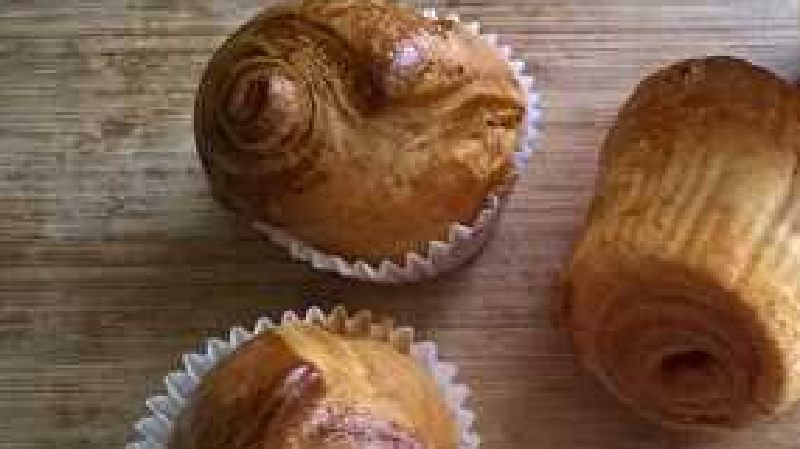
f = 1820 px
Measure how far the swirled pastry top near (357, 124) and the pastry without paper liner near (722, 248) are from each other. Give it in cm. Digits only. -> 8.1
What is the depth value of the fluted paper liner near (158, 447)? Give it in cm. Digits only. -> 37.5
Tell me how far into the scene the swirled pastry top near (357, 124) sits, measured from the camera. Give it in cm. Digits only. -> 36.9
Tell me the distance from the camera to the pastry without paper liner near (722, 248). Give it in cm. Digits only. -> 34.1
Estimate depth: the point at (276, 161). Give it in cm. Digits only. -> 36.3
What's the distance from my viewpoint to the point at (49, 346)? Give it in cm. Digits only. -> 39.5
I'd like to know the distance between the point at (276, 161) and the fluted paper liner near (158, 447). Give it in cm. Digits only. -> 6.5
